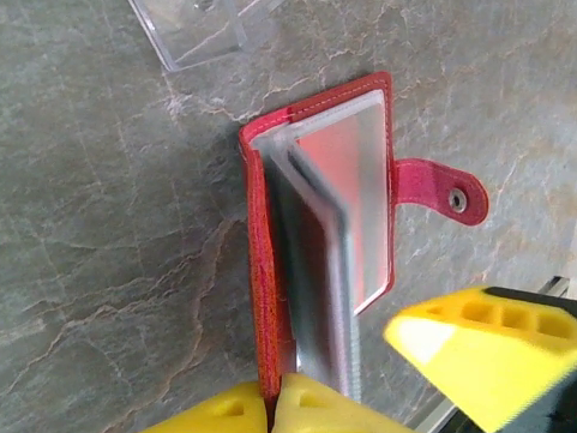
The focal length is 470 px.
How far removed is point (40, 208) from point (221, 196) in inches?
2.10

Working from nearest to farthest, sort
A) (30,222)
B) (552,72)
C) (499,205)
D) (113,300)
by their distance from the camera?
(30,222) → (113,300) → (499,205) → (552,72)

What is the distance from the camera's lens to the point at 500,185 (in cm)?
34.5

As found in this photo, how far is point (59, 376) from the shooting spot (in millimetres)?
115

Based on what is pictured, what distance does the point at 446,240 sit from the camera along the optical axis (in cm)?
29.1

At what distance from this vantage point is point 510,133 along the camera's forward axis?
0.335 metres

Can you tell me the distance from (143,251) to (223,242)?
0.029m

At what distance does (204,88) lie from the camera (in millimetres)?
130

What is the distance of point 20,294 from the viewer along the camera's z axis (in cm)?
10.3

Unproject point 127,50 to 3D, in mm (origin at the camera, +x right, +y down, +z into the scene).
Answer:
(-38, -39, 111)

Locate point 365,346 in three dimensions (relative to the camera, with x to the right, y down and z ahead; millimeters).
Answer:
(39, 66, 239)

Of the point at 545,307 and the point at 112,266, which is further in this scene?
the point at 545,307

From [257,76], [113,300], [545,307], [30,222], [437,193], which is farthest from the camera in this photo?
[437,193]

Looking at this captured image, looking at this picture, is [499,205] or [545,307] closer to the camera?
[545,307]

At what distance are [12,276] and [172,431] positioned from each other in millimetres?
57

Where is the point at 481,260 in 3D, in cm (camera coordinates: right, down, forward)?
(14.3, 3.3, 35.3)

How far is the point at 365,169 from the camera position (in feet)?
0.621

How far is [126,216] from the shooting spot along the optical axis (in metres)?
0.120

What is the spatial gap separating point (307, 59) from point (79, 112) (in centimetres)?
8.1

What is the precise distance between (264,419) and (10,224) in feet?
0.225

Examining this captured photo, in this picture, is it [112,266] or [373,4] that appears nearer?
[112,266]

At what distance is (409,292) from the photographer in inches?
10.47

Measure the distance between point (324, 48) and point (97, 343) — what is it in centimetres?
11.8
